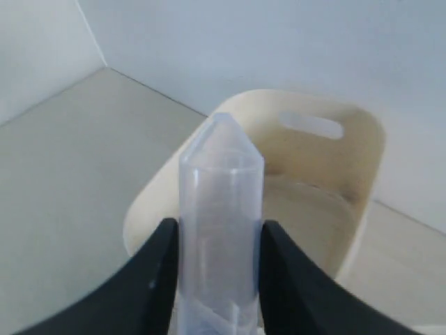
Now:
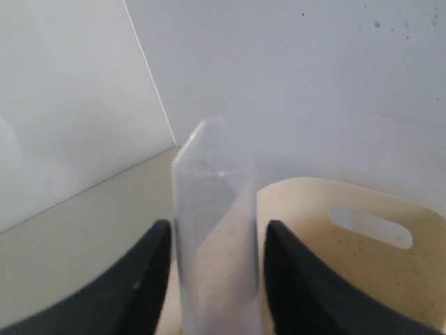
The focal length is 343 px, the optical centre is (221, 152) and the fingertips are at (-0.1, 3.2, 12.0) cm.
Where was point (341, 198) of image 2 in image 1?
[290, 105]
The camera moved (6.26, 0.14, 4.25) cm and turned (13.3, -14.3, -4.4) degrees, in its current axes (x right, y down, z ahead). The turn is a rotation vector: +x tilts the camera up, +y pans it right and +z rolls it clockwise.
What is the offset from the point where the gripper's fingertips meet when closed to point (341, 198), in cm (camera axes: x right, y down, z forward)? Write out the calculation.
Same point in image 1: (290, 105)
Lens distortion: small
Without the rotation = (290, 105) rotated by (-13.3, 14.3, 4.4) degrees = (386, 194)
Disparity in x = 386 - 341 = 45 px
Pixels from centre = 386 - 221 = 165 px
Depth = (focal length * move right - pixels from centre * move ahead) / disparity = (343 * 6.26 - 165 * 4.25) / 45 = (2147.18 - 701.25) / 45 = 1445.93 / 45 = 32.1 cm
Right of the camera ≈ 11.1 cm
Down from the camera ≈ 4.3 cm
Offset = (right, down, depth) - fingertips = (11.1, 4.3, 32.1) - (-0.1, 3.2, 12.0) = (11.2, 1.1, 20.1) cm
Between the fingers? no
